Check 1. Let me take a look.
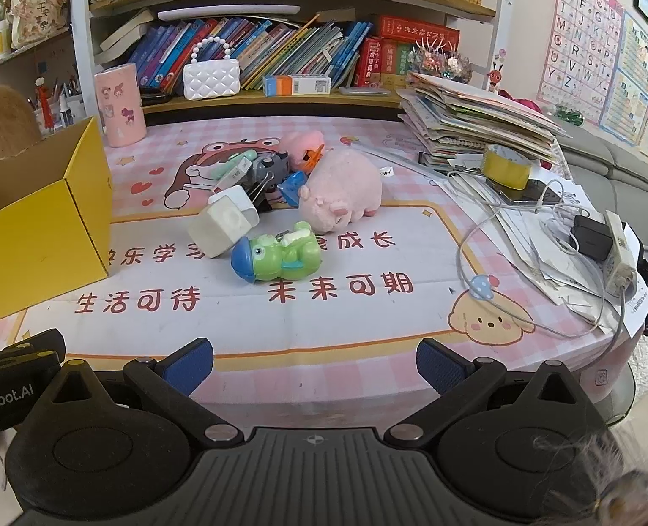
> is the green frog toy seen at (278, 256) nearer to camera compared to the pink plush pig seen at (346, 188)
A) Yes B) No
A
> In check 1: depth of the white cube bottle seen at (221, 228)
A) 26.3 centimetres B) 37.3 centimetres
A
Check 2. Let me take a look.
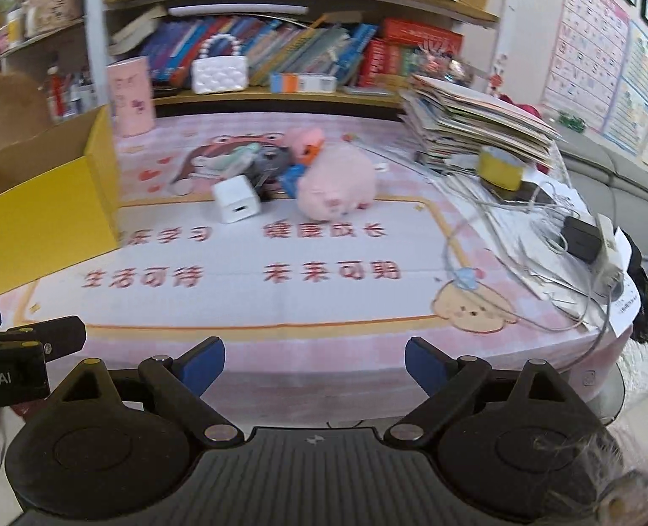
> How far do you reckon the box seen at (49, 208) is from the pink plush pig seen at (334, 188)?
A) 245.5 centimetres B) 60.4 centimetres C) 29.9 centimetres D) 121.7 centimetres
C
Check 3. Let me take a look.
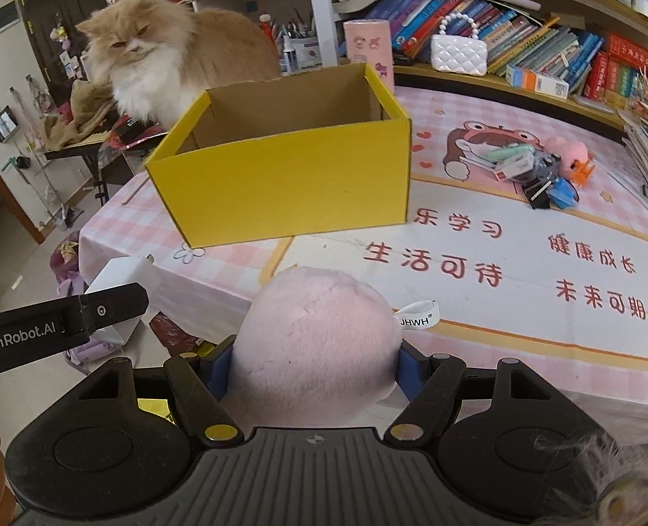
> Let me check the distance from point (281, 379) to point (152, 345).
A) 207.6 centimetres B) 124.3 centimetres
B
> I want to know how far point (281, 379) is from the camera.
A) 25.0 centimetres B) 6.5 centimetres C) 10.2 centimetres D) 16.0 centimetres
C
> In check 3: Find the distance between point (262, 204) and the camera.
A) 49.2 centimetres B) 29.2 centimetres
B
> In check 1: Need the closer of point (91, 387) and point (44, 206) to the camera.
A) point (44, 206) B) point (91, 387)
B
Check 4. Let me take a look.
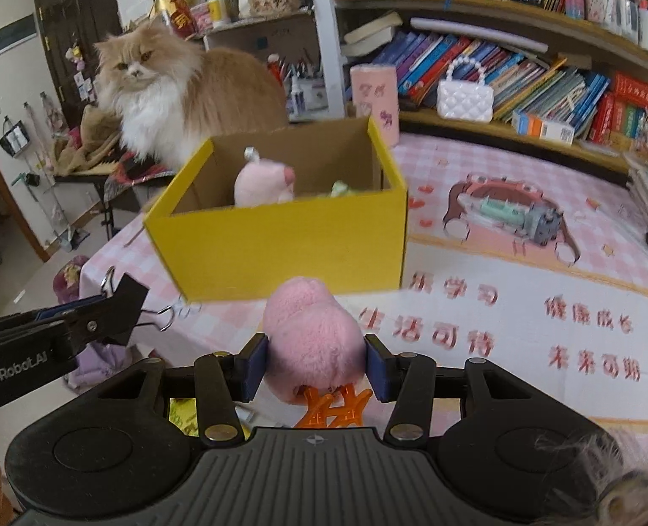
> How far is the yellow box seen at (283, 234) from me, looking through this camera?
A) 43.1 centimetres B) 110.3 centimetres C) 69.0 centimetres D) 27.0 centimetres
D
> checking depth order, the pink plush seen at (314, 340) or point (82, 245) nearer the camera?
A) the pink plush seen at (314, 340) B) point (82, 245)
A
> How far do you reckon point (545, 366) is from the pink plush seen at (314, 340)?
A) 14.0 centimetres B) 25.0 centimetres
B
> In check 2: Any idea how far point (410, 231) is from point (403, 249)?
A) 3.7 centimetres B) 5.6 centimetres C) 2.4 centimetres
A
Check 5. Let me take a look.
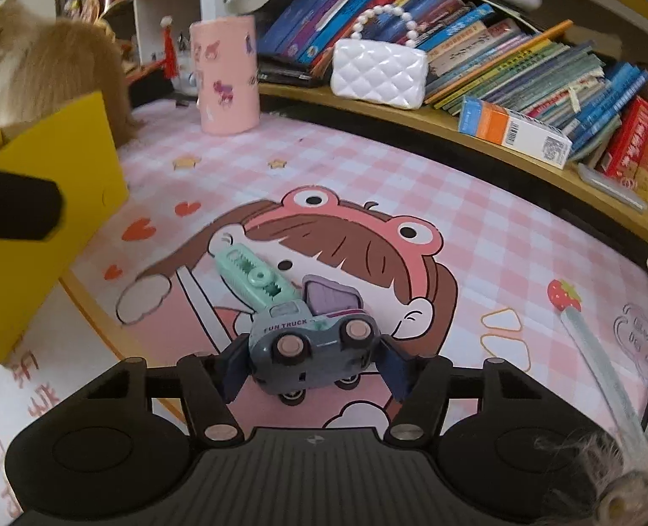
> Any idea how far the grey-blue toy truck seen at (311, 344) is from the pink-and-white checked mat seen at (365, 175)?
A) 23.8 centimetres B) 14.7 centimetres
A
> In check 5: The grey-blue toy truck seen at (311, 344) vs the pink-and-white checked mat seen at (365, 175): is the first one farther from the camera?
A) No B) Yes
A
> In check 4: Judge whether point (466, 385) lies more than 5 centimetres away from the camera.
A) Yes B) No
A
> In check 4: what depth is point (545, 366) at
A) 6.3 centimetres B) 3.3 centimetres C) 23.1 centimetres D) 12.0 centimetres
C
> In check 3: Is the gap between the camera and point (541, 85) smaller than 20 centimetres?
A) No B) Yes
A
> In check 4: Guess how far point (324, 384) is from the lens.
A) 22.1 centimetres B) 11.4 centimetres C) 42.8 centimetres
B
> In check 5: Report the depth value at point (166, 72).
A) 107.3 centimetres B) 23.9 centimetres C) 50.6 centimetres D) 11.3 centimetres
C
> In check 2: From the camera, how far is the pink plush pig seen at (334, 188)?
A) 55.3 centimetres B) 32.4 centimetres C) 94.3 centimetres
B
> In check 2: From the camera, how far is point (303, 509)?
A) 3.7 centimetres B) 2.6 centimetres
A
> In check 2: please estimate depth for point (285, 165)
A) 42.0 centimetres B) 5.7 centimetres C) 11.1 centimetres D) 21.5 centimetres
A
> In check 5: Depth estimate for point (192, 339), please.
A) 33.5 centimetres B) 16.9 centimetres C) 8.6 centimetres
B
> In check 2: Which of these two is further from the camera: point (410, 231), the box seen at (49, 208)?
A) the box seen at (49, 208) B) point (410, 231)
B
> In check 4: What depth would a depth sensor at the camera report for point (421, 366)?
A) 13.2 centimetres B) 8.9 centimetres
B
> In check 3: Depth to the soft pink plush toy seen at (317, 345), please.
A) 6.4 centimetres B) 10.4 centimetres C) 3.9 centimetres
B
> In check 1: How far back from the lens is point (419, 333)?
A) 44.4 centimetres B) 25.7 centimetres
B
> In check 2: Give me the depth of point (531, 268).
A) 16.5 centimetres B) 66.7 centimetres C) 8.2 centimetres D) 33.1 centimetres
D
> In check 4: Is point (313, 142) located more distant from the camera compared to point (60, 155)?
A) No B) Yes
A
